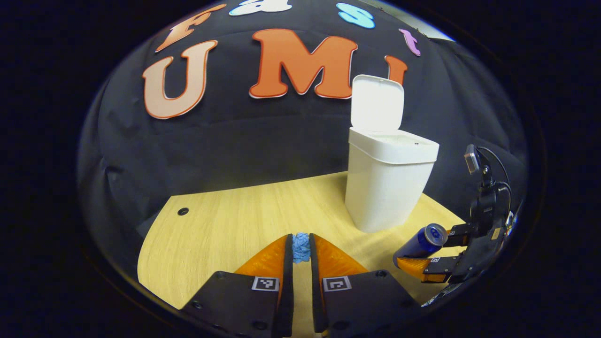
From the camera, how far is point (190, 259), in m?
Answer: 0.18
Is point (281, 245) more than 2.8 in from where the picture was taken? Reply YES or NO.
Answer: YES.
